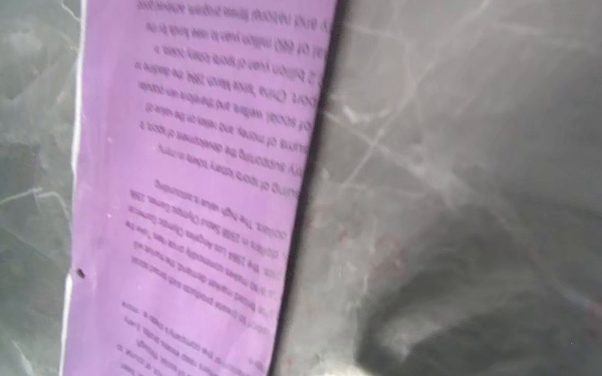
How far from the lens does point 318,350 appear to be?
112mm

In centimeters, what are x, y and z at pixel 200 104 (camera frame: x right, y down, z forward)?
(-3.7, -2.9, 13.8)

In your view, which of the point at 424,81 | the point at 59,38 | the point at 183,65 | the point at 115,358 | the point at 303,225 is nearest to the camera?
the point at 424,81

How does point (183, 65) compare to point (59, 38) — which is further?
point (59, 38)

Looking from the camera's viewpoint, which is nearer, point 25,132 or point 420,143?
point 420,143

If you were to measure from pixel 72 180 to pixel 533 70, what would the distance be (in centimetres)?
20.1

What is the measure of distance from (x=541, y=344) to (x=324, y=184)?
0.234 ft

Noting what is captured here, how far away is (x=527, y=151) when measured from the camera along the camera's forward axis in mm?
81

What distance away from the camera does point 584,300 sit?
0.244ft

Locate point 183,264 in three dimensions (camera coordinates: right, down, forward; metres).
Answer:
(-0.047, 0.029, 0.144)

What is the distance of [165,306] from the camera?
0.493ft

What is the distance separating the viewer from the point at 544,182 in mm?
79

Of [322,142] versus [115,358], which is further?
[115,358]

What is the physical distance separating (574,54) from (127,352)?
19.5cm

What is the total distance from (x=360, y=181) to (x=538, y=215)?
0.155 feet

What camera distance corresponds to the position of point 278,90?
0.120m

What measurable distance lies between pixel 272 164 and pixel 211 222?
34 millimetres

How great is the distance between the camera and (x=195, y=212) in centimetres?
14.0

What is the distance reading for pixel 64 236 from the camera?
19.2 cm

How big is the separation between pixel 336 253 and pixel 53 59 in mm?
179

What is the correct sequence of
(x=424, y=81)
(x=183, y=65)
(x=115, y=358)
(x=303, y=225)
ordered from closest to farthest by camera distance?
1. (x=424, y=81)
2. (x=303, y=225)
3. (x=183, y=65)
4. (x=115, y=358)

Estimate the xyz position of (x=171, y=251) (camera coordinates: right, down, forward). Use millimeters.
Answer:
(-53, 25, 148)

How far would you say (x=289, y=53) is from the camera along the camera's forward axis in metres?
0.117
